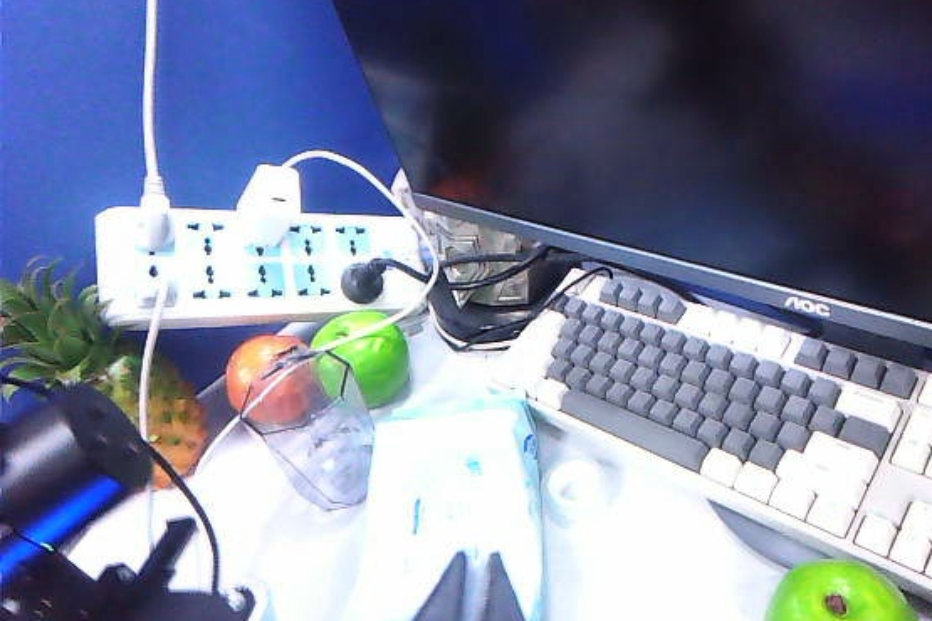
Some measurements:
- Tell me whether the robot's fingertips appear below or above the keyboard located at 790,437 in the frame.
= below
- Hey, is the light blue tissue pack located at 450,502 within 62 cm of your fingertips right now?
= yes
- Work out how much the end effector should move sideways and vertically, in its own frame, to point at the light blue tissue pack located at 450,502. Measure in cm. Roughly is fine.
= 6 to the left, 33 down
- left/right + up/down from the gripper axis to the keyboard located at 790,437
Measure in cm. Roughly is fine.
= 16 to the right, 27 down
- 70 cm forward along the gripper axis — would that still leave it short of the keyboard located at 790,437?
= no
